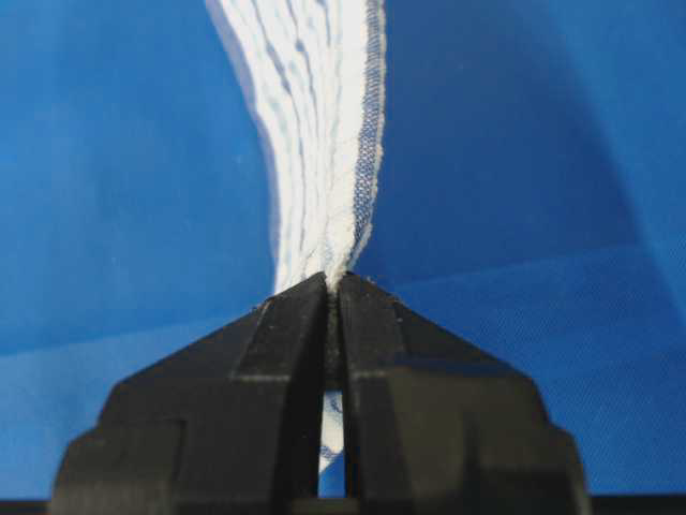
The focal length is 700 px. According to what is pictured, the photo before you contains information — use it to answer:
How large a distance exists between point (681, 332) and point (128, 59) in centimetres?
31.8

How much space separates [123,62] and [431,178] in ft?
0.632

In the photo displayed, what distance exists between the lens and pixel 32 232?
0.355m

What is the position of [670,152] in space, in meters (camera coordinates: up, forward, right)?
(0.053, 0.320, 0.153)

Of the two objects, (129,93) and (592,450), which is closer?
(592,450)

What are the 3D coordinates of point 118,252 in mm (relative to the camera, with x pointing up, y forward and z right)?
(7, 340, -108)

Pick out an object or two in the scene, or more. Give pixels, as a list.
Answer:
- towel (321, 129)

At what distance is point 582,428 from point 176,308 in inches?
7.21

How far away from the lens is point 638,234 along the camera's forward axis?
1.001 feet

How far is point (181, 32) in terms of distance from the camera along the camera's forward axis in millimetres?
399

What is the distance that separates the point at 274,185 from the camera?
1.111 ft

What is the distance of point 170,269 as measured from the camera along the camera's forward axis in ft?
1.086

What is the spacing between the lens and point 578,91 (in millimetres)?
342

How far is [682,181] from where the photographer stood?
1.027 ft

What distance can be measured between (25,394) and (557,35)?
0.314 m

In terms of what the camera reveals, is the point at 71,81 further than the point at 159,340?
Yes

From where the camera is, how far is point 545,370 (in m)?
0.286
